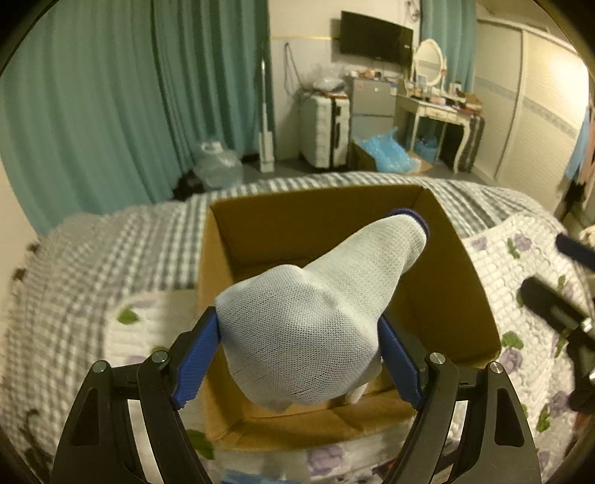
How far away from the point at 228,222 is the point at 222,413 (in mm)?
155

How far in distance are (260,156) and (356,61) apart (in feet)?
3.98

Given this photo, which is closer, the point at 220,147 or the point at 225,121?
the point at 220,147

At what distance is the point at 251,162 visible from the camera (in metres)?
1.98

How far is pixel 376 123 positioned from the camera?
150.3 cm

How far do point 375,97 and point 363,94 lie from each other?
0.355ft

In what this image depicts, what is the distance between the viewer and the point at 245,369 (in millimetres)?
95

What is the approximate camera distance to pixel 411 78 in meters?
1.46

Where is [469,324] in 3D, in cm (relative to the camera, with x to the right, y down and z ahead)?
(15.3, 6.5, 15.1)

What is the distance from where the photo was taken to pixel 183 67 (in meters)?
1.22

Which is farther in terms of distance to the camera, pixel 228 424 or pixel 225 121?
pixel 225 121

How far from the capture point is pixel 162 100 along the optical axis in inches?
51.28

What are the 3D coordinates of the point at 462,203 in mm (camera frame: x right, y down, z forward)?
(332, -94, 361)

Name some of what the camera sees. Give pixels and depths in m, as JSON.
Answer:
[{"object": "open cardboard box", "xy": [446, 290], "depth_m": 0.185}, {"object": "white sock", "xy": [309, 328], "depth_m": 0.087}]

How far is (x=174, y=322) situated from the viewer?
0.701ft

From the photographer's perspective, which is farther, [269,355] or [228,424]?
[228,424]

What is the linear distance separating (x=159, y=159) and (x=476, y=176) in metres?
3.06

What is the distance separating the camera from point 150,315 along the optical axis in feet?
0.69
